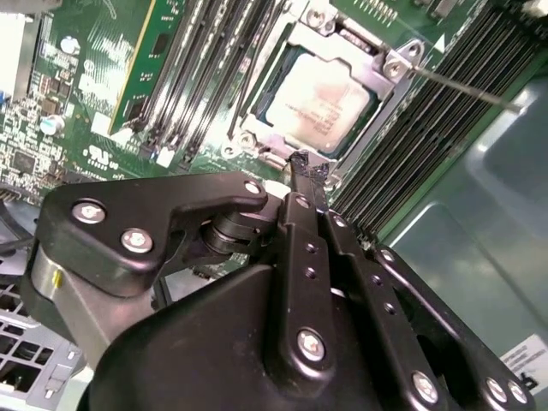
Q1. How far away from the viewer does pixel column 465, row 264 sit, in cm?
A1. I'd estimate 16.6 cm.

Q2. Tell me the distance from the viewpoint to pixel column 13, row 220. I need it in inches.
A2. Estimated at 8.5 in.

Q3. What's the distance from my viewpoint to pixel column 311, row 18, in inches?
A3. Looks like 6.2 in.

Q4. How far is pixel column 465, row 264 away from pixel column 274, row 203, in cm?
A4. Estimated: 10.6 cm.

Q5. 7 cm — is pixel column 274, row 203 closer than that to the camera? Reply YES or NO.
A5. NO

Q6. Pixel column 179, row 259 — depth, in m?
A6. Its depth is about 0.098 m.

